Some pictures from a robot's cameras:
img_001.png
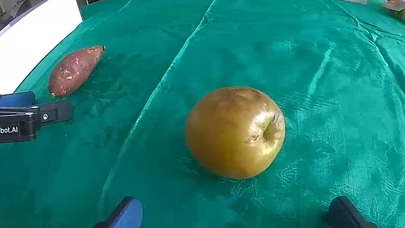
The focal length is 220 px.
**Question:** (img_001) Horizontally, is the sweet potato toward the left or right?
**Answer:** left

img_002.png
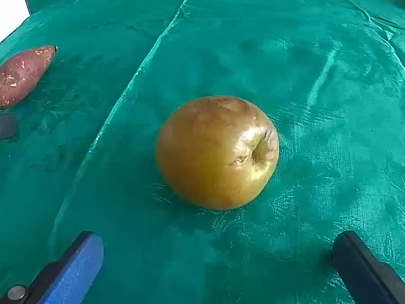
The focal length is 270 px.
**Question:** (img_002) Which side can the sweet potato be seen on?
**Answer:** left

